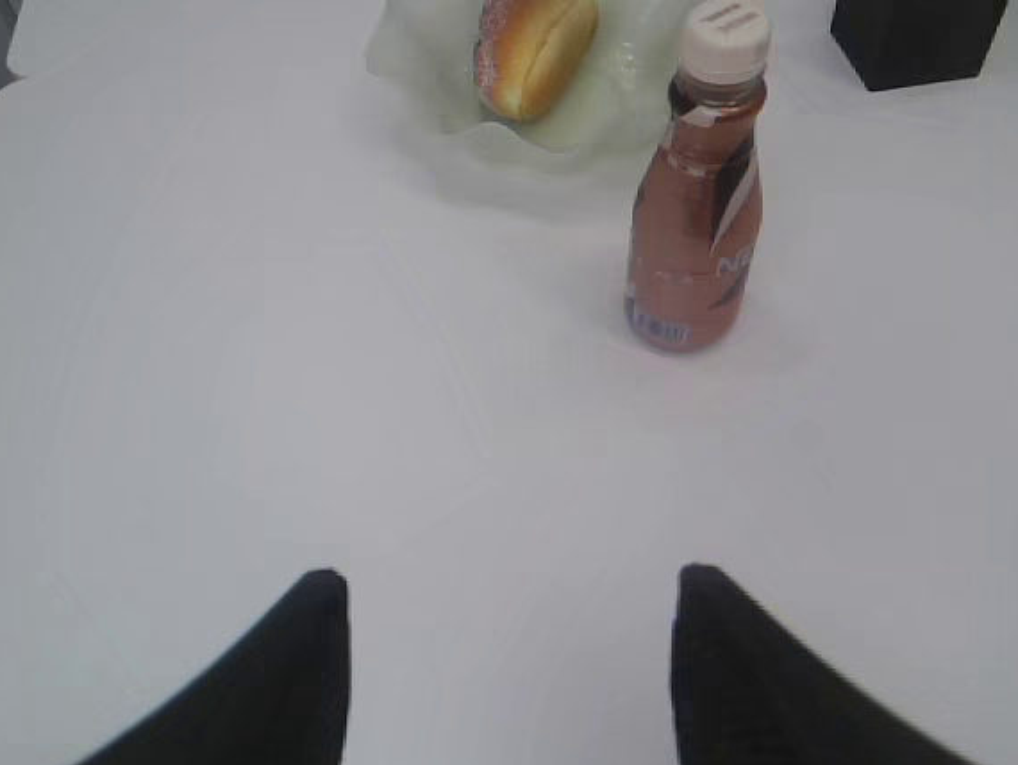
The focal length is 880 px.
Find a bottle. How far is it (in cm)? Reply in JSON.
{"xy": [697, 213], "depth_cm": 36.0}
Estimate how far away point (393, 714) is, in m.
0.341
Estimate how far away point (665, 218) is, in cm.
36.9
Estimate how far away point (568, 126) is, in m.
0.528
